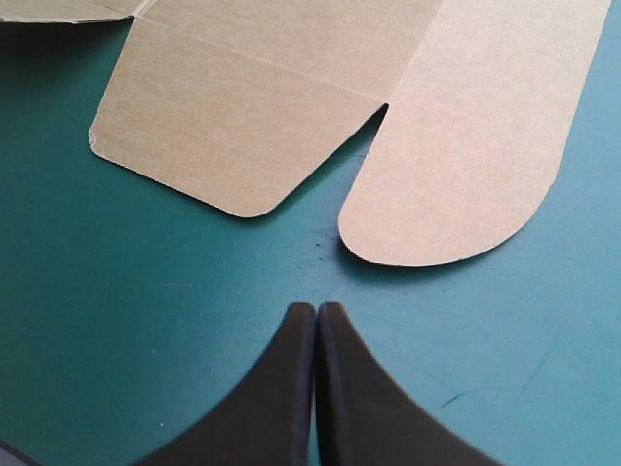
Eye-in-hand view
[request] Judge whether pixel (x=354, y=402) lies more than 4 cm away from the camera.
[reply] Yes
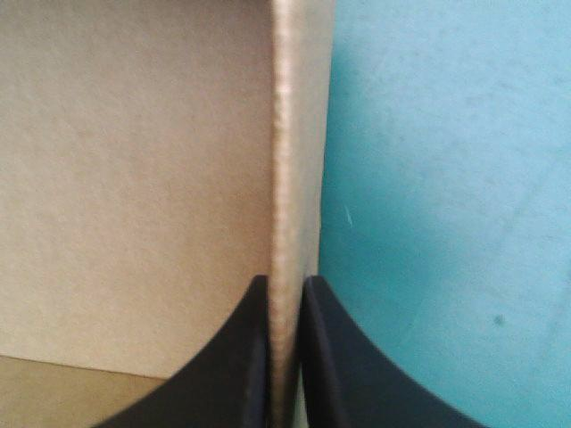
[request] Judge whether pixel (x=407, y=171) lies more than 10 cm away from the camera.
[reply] Yes
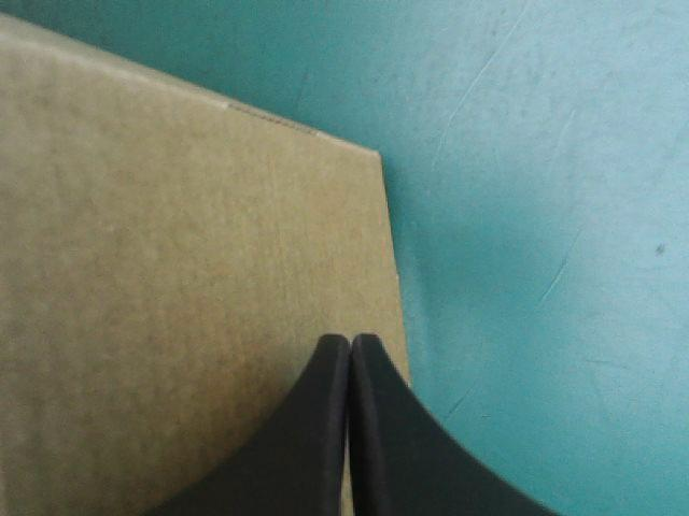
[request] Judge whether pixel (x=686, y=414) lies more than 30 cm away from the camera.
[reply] No
